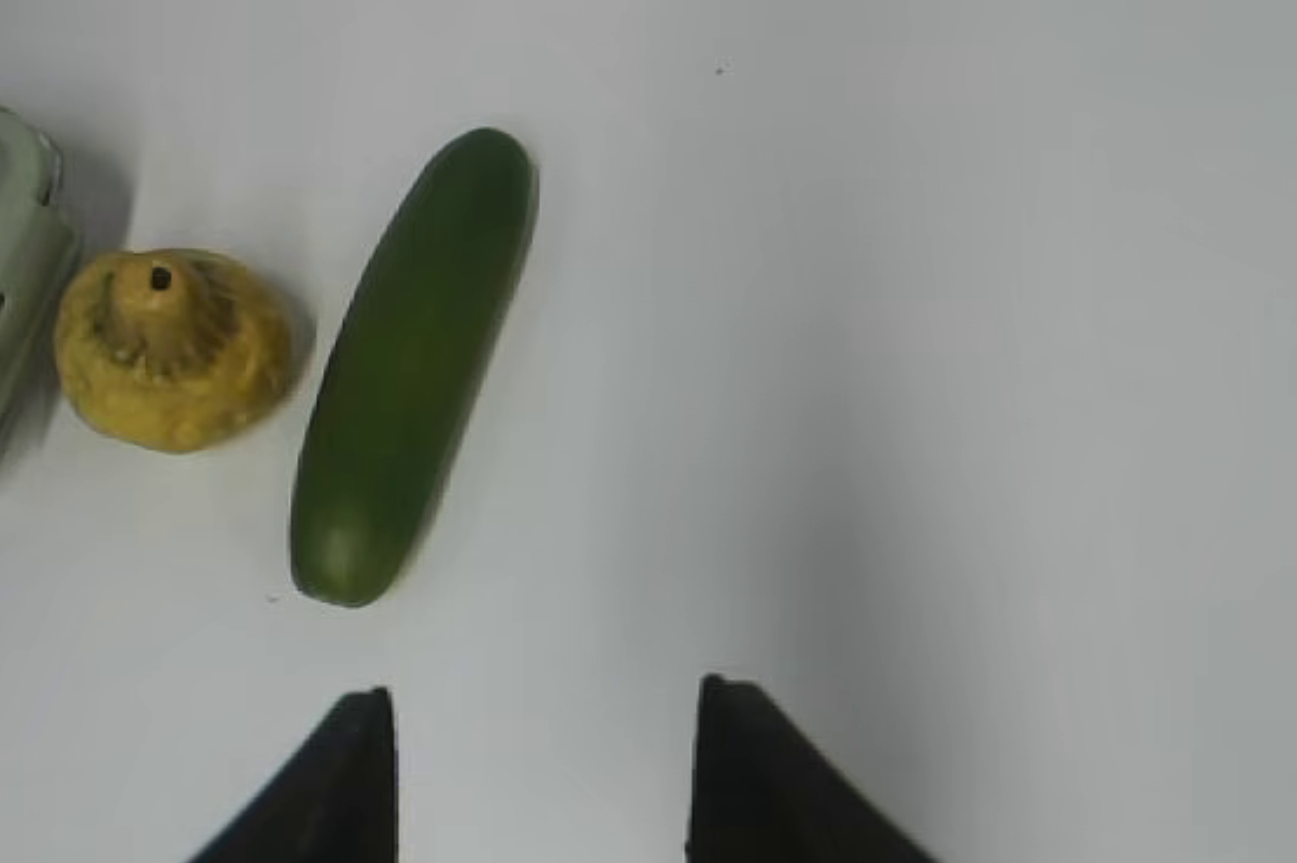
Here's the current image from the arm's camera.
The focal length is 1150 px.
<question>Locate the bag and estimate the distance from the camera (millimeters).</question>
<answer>bag not found</answer>
